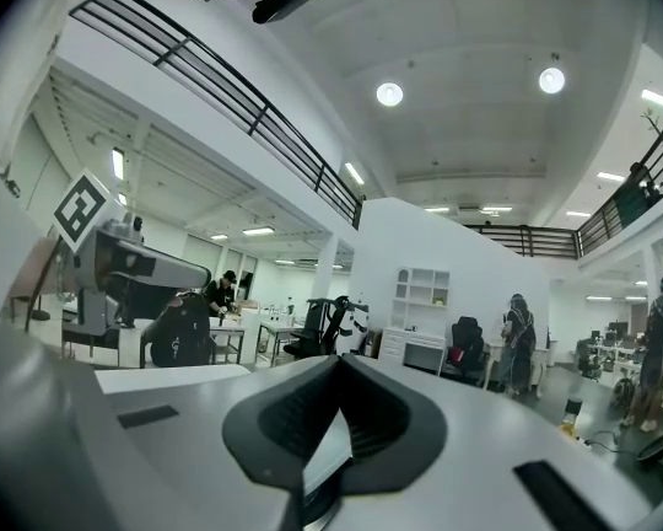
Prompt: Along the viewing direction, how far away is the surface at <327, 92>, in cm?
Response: ~317.1 cm.

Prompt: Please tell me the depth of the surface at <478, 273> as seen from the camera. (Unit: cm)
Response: ~276.4 cm.

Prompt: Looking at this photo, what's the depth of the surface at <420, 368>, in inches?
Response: ~117.2 in.

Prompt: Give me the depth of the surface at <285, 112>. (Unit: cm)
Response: ~277.6 cm.

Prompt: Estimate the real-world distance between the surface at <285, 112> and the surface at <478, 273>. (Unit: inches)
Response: ~179.8 in.

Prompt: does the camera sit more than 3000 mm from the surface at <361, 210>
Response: Yes.

